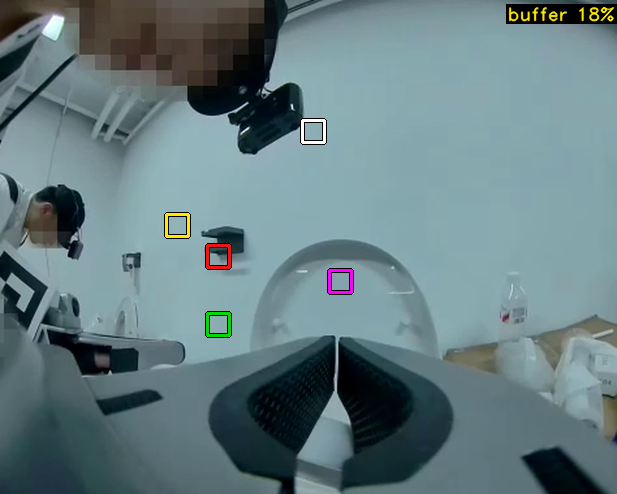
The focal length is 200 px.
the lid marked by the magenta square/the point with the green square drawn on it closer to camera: the lid marked by the magenta square
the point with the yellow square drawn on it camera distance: 1072 millimetres
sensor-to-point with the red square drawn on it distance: 880 millimetres
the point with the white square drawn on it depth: 714 millimetres
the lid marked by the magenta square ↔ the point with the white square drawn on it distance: 621 millimetres
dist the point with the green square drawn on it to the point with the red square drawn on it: 308 millimetres
